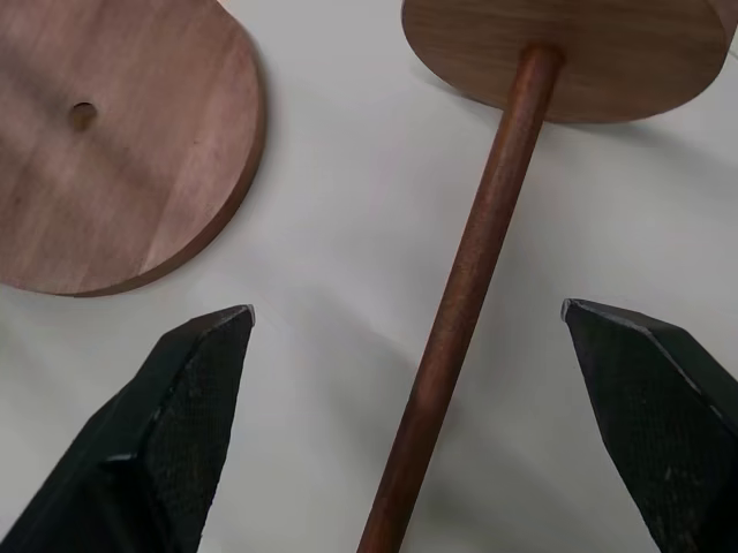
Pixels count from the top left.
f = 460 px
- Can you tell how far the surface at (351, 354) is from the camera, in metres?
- 0.162 m
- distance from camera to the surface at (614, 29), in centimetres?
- 11.6 cm
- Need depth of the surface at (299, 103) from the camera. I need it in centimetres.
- 18.7 cm
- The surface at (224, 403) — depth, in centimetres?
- 8.3 cm
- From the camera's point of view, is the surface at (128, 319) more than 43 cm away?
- no
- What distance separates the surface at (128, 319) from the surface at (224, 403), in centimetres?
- 11.4 cm
